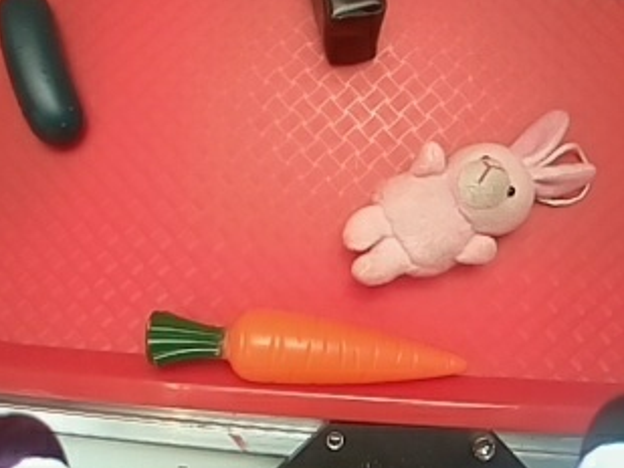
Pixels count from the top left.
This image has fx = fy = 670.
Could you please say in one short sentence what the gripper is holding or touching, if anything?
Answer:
The gripper does not appear to be holding anything.
Quick one: depth of point (x=400, y=216) (inches)?
Answer:
9.9 in
How far is the pink plush bunny located at (x=467, y=208) from where the picture was taken (inches)?
Answer:
9.8 in
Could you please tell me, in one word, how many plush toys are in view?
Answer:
One
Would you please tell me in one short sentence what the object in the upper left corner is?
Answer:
It is a smooth, dark blue-green object with a rounded end.
